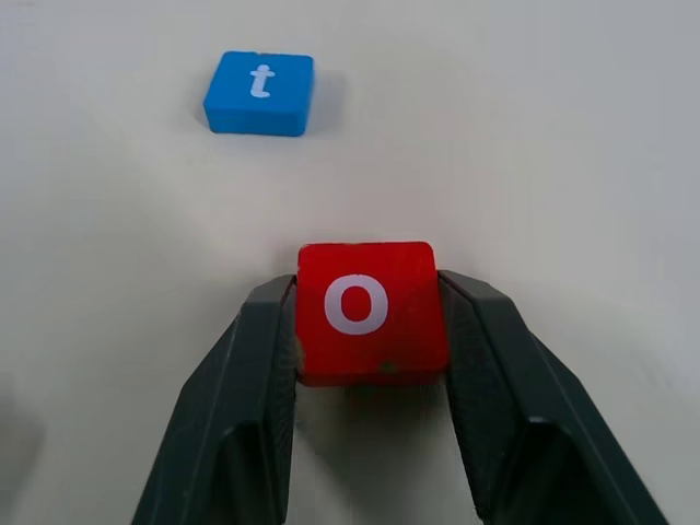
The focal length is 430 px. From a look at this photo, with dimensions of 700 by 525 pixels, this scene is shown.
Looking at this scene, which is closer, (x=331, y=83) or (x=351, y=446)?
(x=351, y=446)

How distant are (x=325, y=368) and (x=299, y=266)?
24 mm

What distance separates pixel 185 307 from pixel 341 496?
0.055 metres

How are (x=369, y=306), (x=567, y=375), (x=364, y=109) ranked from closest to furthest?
(x=567, y=375)
(x=369, y=306)
(x=364, y=109)

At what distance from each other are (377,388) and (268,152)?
0.076 meters

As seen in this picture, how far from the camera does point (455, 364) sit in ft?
0.272

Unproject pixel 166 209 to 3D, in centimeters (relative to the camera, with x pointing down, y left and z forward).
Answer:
(-1.5, 4.9, 11.9)

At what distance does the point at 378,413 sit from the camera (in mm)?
97

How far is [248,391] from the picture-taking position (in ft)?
0.200

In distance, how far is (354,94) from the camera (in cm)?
14.2

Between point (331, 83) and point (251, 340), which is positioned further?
point (331, 83)

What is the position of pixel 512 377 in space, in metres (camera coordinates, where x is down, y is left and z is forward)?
(0.017, -0.024, 0.062)

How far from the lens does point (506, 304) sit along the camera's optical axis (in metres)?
0.076

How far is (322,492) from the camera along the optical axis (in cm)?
8.6

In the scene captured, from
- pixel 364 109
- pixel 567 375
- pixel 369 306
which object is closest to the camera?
pixel 567 375

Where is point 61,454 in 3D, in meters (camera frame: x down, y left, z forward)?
(0.038, 0.056, 0.085)

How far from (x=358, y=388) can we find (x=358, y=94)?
94 mm

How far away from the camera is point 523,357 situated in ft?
0.211

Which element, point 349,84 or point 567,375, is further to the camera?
point 349,84

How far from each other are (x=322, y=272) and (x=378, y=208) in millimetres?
33

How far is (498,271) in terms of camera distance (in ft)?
0.368

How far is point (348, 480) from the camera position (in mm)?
88
